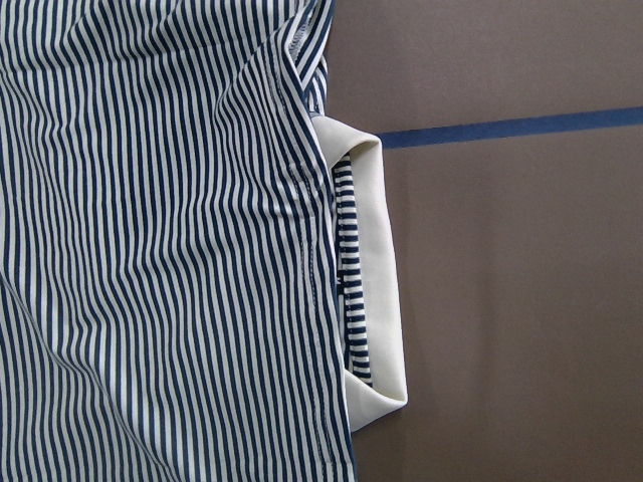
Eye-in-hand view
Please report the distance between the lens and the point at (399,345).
roughly 0.267 m
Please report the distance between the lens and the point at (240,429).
roughly 0.269 m
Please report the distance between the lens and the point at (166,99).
roughly 0.286 m
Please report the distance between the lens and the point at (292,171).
roughly 0.265 m
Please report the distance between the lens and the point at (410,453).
roughly 0.272 m
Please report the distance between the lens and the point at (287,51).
roughly 0.262 m
